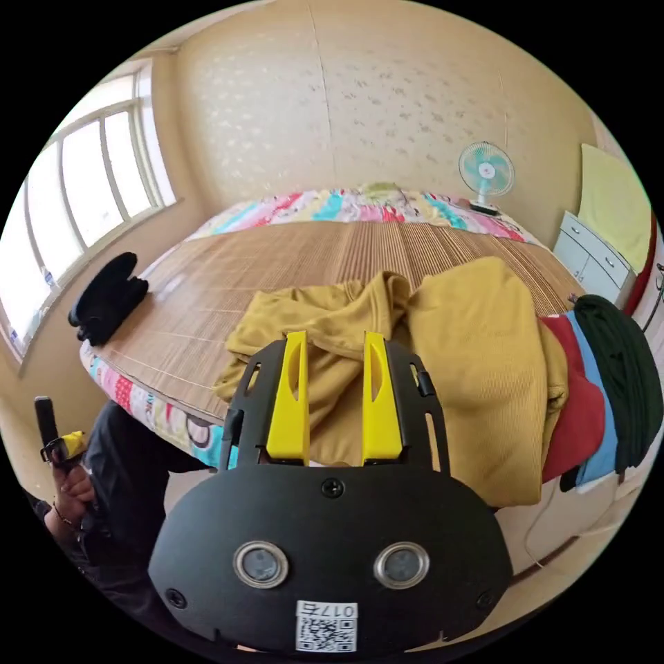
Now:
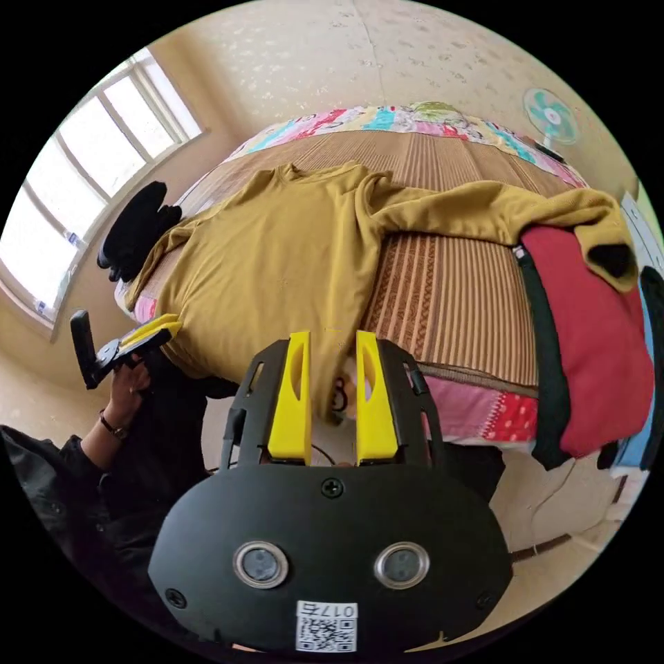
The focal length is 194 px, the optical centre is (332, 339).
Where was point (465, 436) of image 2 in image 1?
hidden
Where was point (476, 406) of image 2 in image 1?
hidden
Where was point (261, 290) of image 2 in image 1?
[214, 387]
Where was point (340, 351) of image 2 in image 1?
hidden
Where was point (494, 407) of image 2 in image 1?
hidden
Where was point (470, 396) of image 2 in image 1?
hidden
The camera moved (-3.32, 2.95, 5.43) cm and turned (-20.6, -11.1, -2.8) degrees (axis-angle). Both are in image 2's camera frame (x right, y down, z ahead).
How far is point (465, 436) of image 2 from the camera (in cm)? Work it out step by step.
In image 1: hidden, so can't triangulate
Estimated depth: about 15.8 cm
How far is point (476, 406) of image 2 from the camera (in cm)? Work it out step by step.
In image 1: hidden, so can't triangulate
Estimated depth: about 15.0 cm
